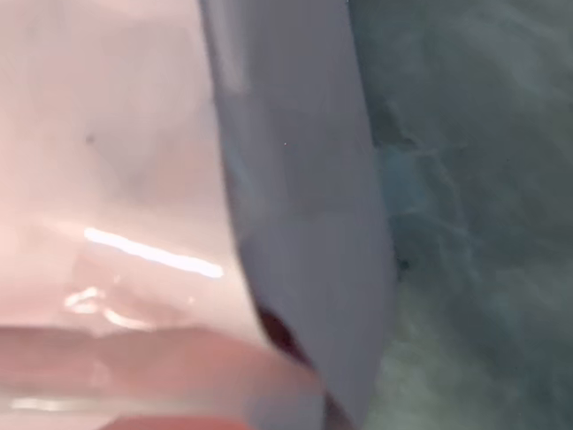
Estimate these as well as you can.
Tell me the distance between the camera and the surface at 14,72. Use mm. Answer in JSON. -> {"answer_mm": 62}
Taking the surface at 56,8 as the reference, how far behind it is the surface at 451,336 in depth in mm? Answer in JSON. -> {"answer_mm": 63}
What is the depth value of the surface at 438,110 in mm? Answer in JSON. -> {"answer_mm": 120}
